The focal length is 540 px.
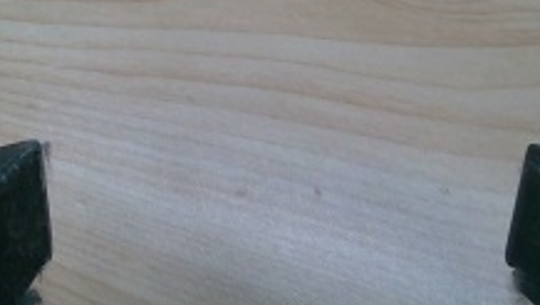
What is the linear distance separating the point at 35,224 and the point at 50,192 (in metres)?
0.05

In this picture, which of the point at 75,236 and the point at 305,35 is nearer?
the point at 75,236

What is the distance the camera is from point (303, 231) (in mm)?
135

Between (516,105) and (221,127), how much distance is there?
8.3 centimetres

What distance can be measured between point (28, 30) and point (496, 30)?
0.15 metres

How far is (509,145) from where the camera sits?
14.9 centimetres

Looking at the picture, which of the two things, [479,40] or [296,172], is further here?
[479,40]

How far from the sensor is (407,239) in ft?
0.44

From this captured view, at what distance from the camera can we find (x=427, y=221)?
0.450 ft

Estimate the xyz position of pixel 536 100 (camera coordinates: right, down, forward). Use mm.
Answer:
(75, -15, 157)

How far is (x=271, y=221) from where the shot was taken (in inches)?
5.35

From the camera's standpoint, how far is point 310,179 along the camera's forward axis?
0.14m

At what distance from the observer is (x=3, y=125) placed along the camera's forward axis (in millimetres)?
149

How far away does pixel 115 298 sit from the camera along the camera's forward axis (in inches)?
4.91

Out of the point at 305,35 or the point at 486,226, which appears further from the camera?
the point at 305,35

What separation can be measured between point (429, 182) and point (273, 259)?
0.151 feet

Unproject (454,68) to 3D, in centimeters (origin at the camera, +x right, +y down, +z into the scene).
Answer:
(5.4, -2.5, 16.2)

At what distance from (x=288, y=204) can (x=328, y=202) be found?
0.01m

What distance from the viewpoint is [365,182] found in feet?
0.47

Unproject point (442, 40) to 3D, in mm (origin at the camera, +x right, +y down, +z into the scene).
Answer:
(52, -34, 168)

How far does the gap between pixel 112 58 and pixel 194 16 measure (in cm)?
3.0
